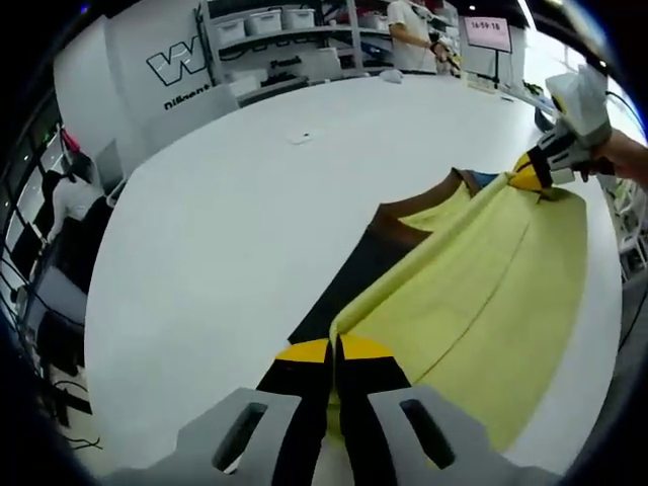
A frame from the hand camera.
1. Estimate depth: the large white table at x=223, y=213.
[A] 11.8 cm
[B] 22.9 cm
[B] 22.9 cm
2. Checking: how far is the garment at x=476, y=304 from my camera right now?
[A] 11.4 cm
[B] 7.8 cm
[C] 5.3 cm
[A] 11.4 cm
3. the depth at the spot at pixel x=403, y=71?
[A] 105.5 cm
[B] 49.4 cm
[A] 105.5 cm
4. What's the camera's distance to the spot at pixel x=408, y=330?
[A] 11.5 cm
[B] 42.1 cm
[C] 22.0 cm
[A] 11.5 cm
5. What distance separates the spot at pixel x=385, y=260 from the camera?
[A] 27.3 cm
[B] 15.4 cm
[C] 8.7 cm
[B] 15.4 cm
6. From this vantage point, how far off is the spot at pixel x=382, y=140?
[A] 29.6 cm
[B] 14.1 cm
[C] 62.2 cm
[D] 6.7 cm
[A] 29.6 cm
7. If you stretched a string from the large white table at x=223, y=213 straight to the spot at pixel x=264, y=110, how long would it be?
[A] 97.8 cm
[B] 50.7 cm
[B] 50.7 cm
